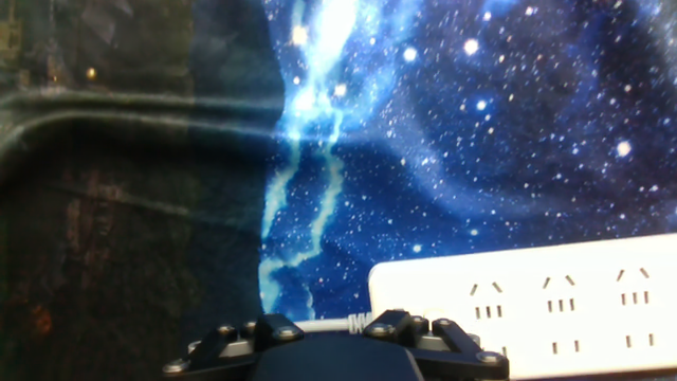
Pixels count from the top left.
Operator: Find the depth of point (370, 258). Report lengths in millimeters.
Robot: ~320 mm
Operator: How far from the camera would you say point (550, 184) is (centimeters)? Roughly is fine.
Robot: ~31 cm
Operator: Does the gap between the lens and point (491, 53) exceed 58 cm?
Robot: No
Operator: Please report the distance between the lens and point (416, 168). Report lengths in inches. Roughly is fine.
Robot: ~12 in
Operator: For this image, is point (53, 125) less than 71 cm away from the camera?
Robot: Yes
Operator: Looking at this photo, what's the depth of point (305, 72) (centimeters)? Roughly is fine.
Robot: ~32 cm
